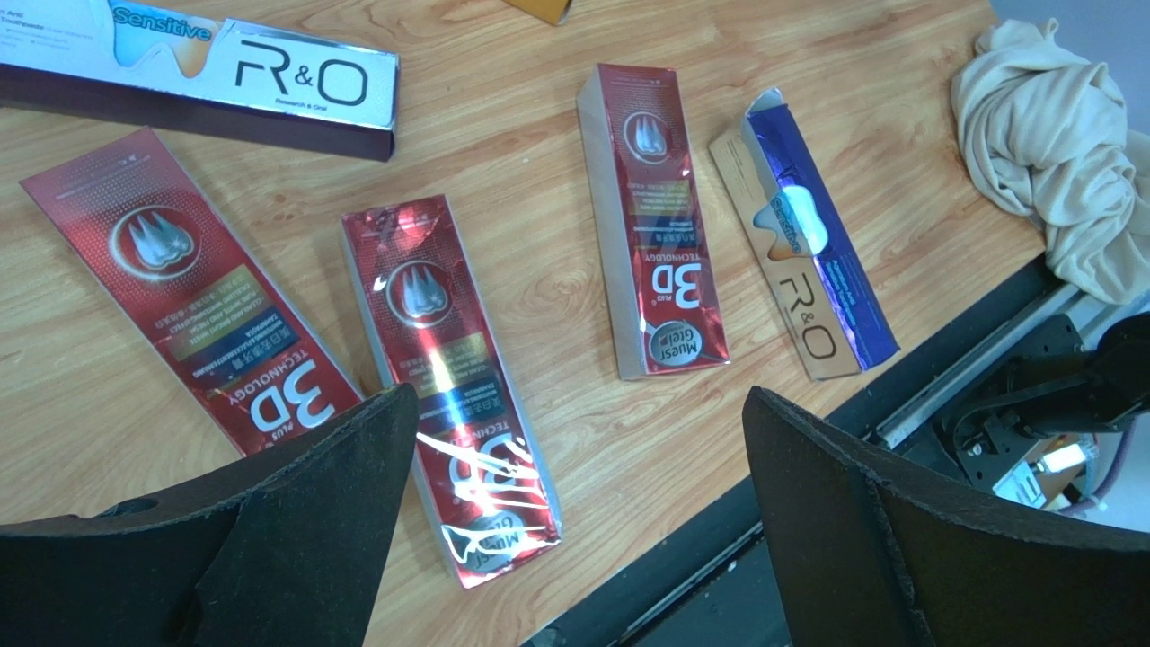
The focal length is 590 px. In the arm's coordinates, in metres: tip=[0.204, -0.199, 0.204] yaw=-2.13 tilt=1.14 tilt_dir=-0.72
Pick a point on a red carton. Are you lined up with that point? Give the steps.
Red carton: at (121, 200)
Spot straight below the gripper: (478, 437)
Offset right in the picture ≈ -0.167 m
Offset up in the picture ≈ 0.099 m
Picture right, in the arm's axes = (cos(yaw), sin(yaw)) = (cos(-2.13), sin(-2.13)) = (-0.531, -0.848)
Picture up, in the arm's axes = (-sin(yaw), cos(yaw)) = (0.848, -0.531)
Move = offset right * picture right + offset up * picture up = -0.167 * (-0.531, -0.848) + 0.099 * (0.848, -0.531) = (0.173, 0.089) m
Goal = tip + move = (0.204, -0.199) + (0.173, 0.089) = (0.377, -0.110) m
Distance to move = sqrt(0.173^2 + 0.089^2) = 0.195 m
Lined up (within 0.02 m)? 0.195 >= 0.02, so no
